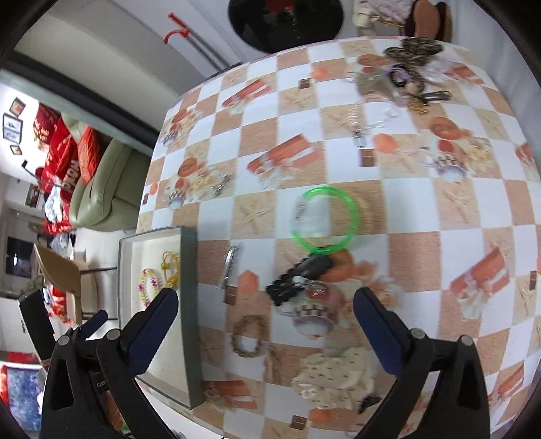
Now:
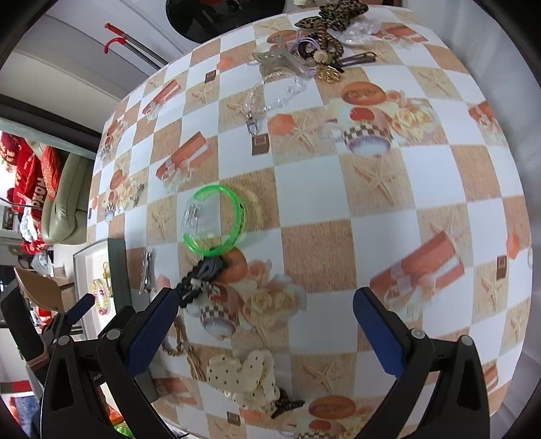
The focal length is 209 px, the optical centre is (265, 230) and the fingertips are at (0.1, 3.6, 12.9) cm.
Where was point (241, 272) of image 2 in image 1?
[346, 271]
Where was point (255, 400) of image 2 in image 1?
[354, 395]
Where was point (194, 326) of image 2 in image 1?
[283, 325]
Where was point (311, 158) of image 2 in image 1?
[411, 177]
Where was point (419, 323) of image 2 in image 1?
[478, 321]
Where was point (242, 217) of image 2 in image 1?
[357, 220]
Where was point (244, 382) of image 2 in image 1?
[351, 375]
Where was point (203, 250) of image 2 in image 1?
[312, 248]
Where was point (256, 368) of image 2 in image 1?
[358, 363]
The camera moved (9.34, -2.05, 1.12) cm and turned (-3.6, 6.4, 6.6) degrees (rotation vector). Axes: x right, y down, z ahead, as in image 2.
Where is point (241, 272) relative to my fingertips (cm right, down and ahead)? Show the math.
Same point in image 1: (346, 271)
Lens distortion: too large to triangulate
Estimated depth ≈ 21.0 cm
Right of the camera = (x − centre x) × depth ÷ focal length = (241 − 265) × 21.0 ÷ 209 = -2.4 cm
Down from the camera = (y − centre y) × depth ÷ focal length = (272 − 230) × 21.0 ÷ 209 = 4.2 cm
From the fingertips = (right, down, depth) − fingertips = (-2.4, 4.2, 21.0) − (0.1, 3.6, 12.9) = (-2.5, 0.6, 8.1) cm
Between the fingers? no
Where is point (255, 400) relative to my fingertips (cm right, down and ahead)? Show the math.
Same point in image 1: (354, 395)
Lens distortion: too large to triangulate
Estimated depth ≈ 14.7 cm
Right of the camera ≈ -0.9 cm
Down from the camera ≈ 16.0 cm
From the fingertips = (right, down, depth) − fingertips = (-0.9, 16.0, 14.7) − (0.1, 3.6, 12.9) = (-1.0, 12.4, 1.8) cm
Between the fingers? no
